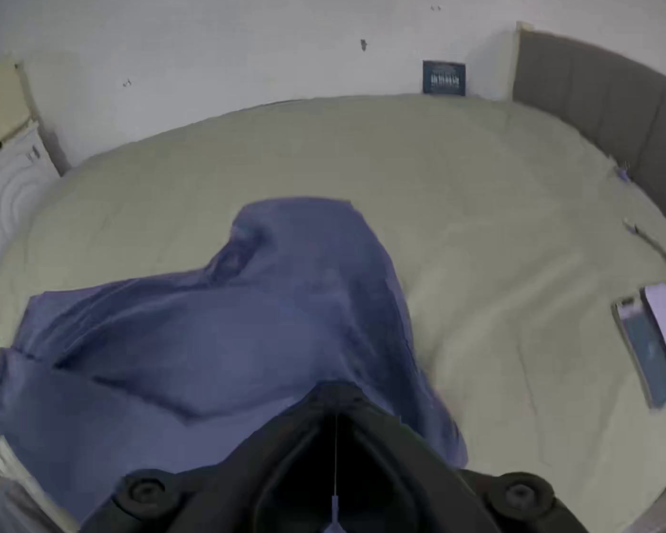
Along the viewing direction, how far away is point (306, 52)? Tell me briefly.
=> 76.3 cm, roughly.
If you stretched a string from point (383, 38) straight to point (490, 53), how long would it be? Tell me briefly.
=> They're about 43.1 cm apart.
For my depth test, please say which of point (172, 247) and point (383, 38) is the farther object. Tell me briefly.
=> Point (383, 38).
I'd like the distance from the camera to point (490, 53). Tell me briefly.
=> The camera is 71.0 cm from point (490, 53).
What is the distance between the camera and point (453, 204)? Tell me briefly.
=> The depth is 33.8 cm.
Give the depth of point (324, 54) relative to the camera. Tell me briefly.
=> Somewhere near 77.2 cm.
I want to know how far point (380, 107) is from the camera. Tell me briefly.
=> Roughly 67.5 cm from the viewpoint.
